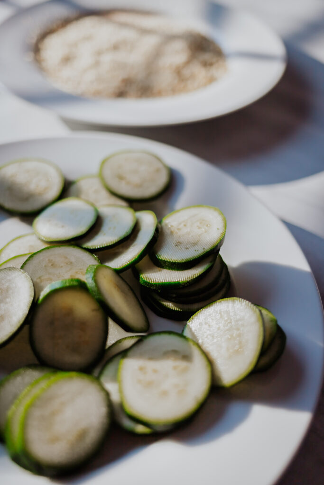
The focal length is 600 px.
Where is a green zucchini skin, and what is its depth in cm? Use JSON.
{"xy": [104, 302], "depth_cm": 29.6}
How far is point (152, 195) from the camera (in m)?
0.39
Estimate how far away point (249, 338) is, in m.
0.29
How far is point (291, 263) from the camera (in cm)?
34.0
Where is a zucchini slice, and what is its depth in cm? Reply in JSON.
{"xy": [63, 424], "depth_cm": 26.4}
